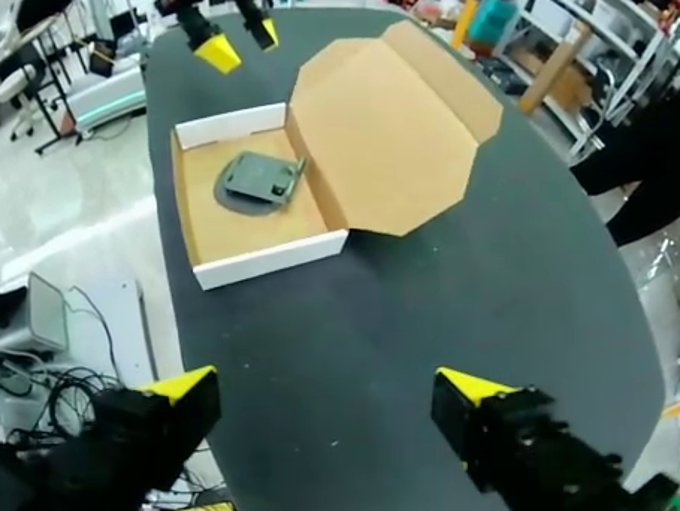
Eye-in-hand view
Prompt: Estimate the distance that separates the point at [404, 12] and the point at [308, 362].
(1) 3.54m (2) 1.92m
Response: (1) 3.54m

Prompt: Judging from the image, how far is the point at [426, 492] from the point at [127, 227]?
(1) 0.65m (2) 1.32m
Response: (2) 1.32m

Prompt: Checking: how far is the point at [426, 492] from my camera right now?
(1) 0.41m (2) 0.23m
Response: (2) 0.23m

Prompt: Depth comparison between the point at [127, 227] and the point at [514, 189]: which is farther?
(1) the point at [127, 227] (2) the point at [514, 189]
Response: (1) the point at [127, 227]

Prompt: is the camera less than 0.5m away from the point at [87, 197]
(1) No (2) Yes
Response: (1) No

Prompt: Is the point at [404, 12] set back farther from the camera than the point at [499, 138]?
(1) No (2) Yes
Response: (2) Yes

